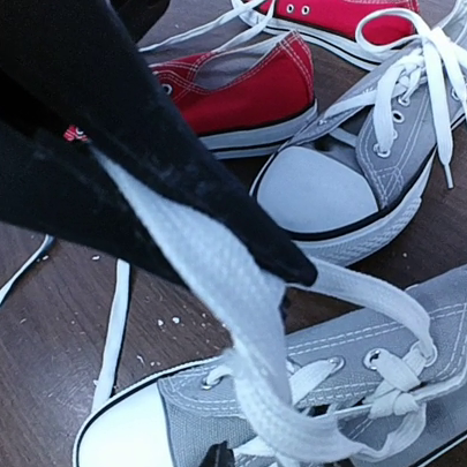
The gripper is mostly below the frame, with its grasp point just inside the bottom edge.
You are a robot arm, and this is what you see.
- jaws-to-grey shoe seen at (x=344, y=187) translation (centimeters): right by 4; up by 4; forward by 12
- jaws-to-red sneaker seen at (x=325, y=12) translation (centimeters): right by 5; up by 16; forward by 29
